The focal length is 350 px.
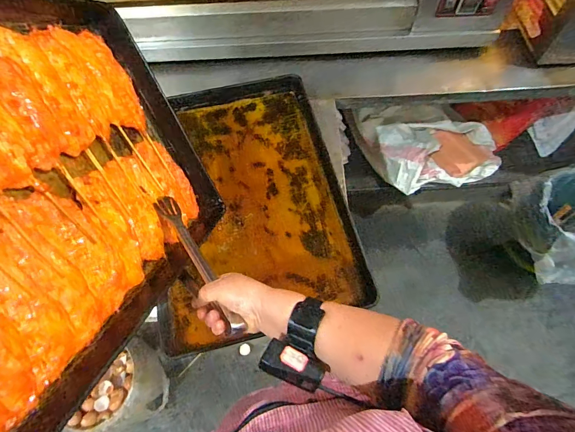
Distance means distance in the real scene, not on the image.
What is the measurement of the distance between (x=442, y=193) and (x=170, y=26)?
1.230 meters

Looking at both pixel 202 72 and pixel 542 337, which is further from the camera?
pixel 542 337

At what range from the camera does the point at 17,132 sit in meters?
0.397

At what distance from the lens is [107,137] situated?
530 millimetres

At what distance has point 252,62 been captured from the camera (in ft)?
3.848

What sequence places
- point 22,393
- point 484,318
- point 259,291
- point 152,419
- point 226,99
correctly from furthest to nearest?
1. point 484,318
2. point 152,419
3. point 226,99
4. point 259,291
5. point 22,393

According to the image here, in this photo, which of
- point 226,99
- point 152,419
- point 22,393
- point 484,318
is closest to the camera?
point 22,393

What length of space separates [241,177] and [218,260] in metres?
0.204

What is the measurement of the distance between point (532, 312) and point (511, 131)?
28.64 inches

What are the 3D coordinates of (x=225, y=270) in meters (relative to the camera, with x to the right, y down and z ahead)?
(-0.128, 0.111, 0.720)

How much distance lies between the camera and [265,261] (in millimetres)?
733

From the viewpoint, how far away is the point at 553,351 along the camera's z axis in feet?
4.652

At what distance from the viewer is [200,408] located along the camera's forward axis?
126.6 centimetres

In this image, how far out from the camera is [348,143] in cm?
149.5

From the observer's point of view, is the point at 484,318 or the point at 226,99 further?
the point at 484,318

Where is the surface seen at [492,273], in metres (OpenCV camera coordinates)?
(0.863, 0.241, 1.474)

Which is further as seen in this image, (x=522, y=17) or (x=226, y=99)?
(x=522, y=17)

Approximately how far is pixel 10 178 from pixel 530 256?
1.518 metres

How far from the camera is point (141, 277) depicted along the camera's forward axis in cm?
50.3

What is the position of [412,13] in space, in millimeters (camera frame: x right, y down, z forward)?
(332, -537, 930)

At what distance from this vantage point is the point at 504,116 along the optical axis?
1.309m

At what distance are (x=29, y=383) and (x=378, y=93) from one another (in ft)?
3.519

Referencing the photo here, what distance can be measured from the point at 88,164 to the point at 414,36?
904 mm
